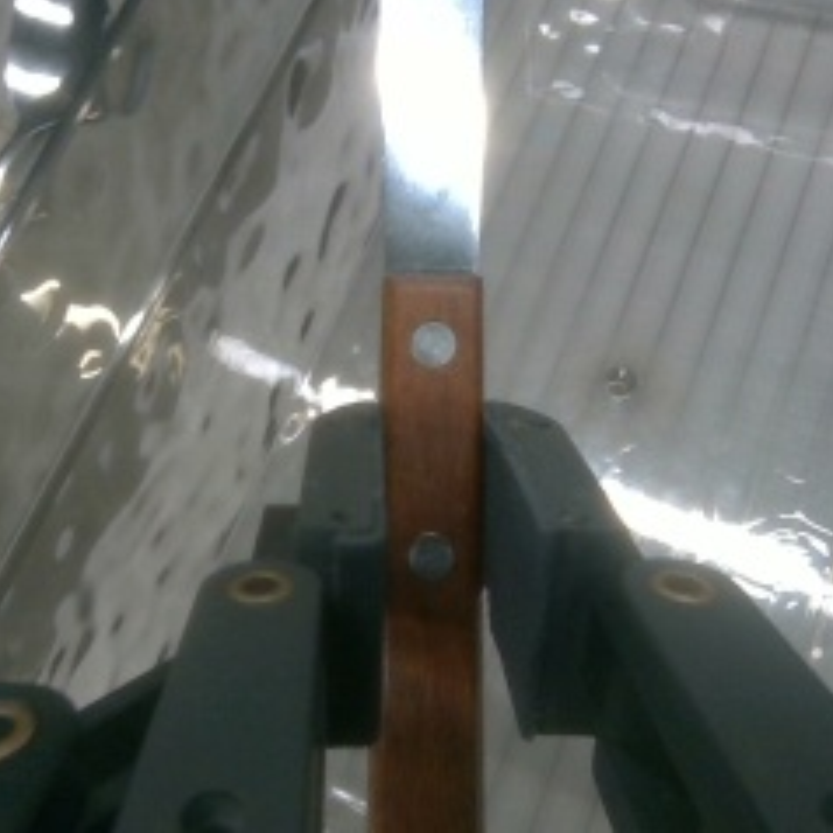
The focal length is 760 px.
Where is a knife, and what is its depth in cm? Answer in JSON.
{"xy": [428, 61], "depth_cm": 9.0}
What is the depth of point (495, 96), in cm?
21.6
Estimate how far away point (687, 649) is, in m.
0.059
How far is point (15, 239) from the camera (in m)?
0.141
